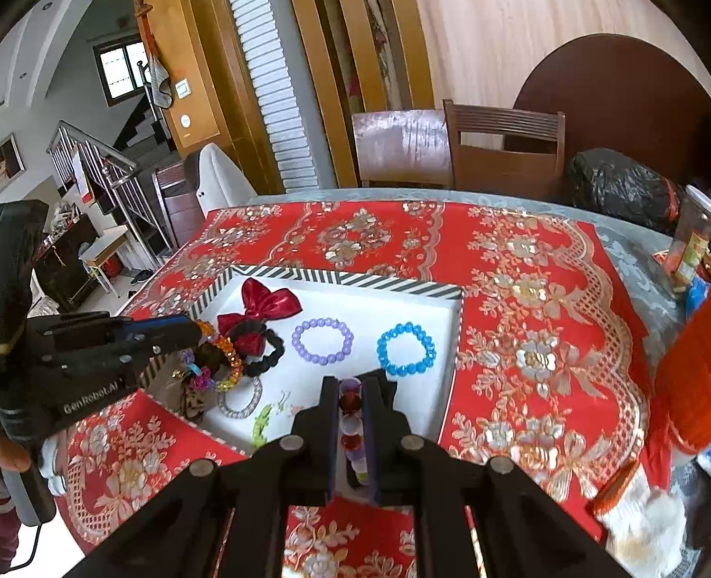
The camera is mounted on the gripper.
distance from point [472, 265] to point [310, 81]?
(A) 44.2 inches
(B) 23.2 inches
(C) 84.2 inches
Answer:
(A) 44.2 inches
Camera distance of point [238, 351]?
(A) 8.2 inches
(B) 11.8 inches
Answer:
(B) 11.8 inches
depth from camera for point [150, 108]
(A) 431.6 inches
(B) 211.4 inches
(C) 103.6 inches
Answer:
(C) 103.6 inches
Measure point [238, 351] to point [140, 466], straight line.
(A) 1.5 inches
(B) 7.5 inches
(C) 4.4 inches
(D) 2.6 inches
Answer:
(B) 7.5 inches
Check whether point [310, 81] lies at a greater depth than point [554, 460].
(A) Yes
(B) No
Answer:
(A) Yes
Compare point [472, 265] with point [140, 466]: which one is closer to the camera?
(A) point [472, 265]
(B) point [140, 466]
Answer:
(B) point [140, 466]
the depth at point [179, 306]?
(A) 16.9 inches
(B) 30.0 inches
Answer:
(A) 16.9 inches
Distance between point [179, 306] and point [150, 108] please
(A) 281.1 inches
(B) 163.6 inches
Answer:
(B) 163.6 inches
